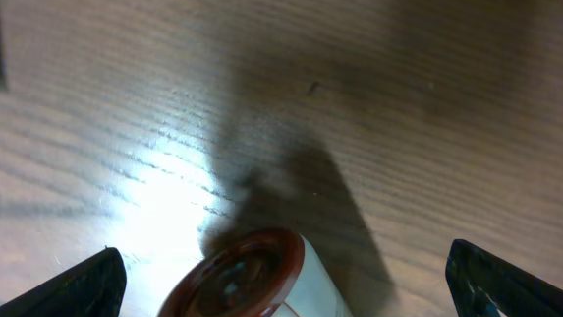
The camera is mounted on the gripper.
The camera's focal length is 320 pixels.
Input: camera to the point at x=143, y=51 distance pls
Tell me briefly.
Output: From where the picture was taken, the point at x=143, y=51 is about 13.3cm away.
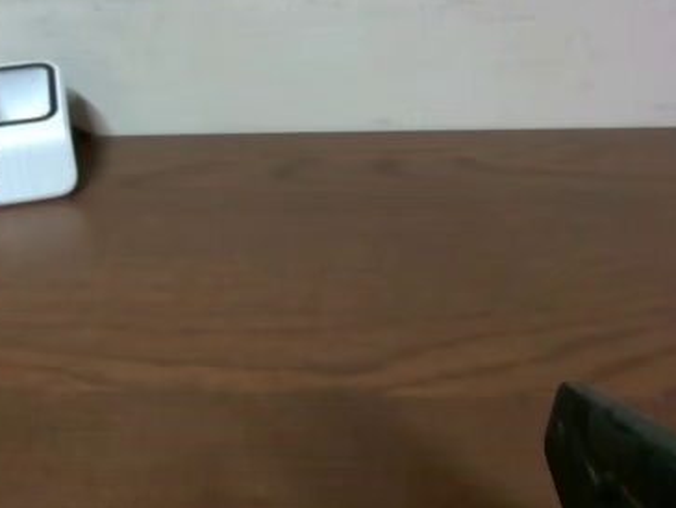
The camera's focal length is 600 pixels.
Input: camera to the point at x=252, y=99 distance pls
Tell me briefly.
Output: From where the picture was taken, the point at x=252, y=99 is about 57.0cm away.
